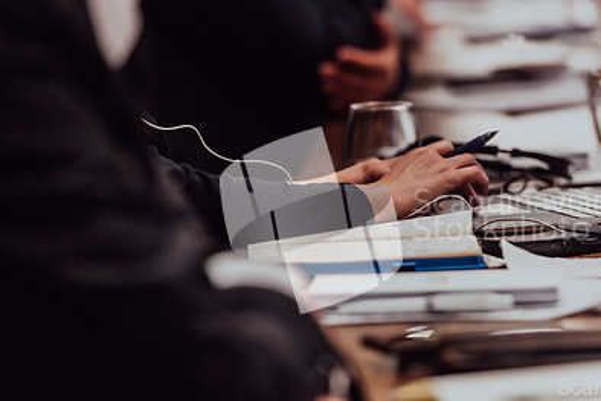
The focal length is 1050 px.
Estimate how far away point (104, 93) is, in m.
0.826
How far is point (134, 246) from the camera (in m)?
0.810
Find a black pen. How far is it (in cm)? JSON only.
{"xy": [473, 144], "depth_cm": 137.8}
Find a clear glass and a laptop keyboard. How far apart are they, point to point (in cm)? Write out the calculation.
Clear glass: pixel (379, 130), depth ~ 153.0 cm
Laptop keyboard: pixel (588, 203), depth ~ 136.7 cm
Gap across the image ~ 29.3 cm
Depth gap = 153.0 - 136.7 = 16.3 cm
Straight-line distance = sqrt(gap across the image**2 + depth gap**2) = sqrt(29.3**2 + 16.3**2) = 33.5 cm
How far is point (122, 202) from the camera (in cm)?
81.3
